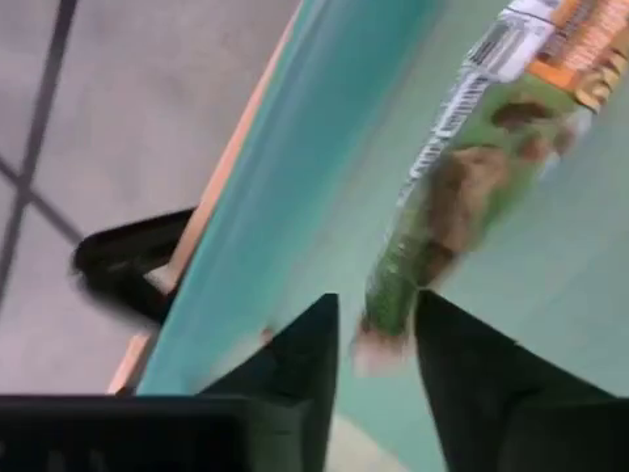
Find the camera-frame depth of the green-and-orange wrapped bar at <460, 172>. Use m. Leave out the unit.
0.087
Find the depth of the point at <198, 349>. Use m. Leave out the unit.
0.166
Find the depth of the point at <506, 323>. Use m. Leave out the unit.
0.131
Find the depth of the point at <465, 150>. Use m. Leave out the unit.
0.087
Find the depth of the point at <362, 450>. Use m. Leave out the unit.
0.166
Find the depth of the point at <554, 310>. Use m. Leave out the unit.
0.122
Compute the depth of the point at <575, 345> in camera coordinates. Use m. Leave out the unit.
0.121
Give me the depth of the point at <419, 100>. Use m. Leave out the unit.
0.127
